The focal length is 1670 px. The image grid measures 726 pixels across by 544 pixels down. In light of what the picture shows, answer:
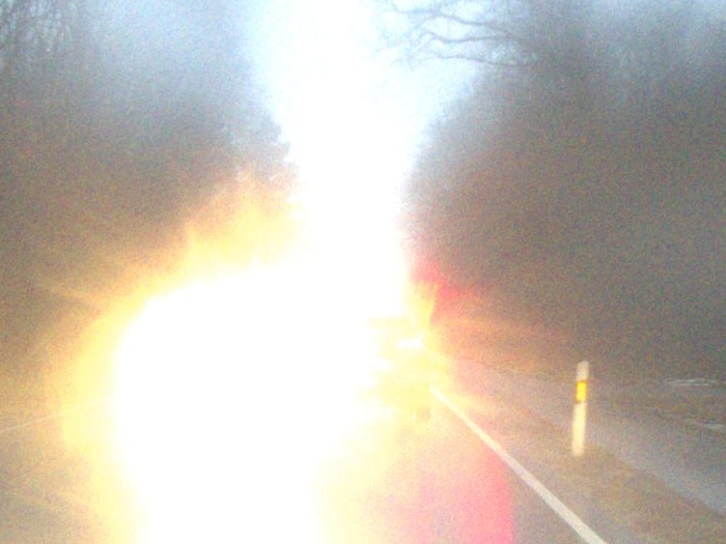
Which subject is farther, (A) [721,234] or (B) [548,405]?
(A) [721,234]

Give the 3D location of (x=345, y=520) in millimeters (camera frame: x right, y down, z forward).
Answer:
(-232, 3260, 22896)

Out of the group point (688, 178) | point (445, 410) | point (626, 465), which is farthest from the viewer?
point (688, 178)

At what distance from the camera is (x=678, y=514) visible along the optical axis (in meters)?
13.1

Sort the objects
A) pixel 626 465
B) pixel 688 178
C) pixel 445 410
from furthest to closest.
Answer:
1. pixel 688 178
2. pixel 445 410
3. pixel 626 465

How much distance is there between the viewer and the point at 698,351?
4704 cm

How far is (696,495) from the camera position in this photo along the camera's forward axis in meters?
14.6

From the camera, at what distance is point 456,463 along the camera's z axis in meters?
22.9

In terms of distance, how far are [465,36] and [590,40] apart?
4522mm

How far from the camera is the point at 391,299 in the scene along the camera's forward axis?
75.3ft

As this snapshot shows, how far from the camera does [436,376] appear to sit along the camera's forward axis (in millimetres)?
23015

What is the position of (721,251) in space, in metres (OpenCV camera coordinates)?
(11.54, -0.63, 53.67)

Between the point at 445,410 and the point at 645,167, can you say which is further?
the point at 645,167

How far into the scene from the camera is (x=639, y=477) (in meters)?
16.4

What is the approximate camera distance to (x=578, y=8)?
59.9 metres

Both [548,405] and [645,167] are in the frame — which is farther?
[645,167]

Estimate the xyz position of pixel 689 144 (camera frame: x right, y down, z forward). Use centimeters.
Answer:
(1042, -387, 5327)

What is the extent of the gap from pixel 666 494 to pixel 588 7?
154 feet

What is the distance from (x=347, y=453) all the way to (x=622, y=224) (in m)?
37.7

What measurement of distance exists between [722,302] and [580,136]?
8.91m

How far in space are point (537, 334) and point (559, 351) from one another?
12.8 inches

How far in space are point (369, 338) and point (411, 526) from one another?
254 centimetres

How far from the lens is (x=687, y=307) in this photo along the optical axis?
177ft
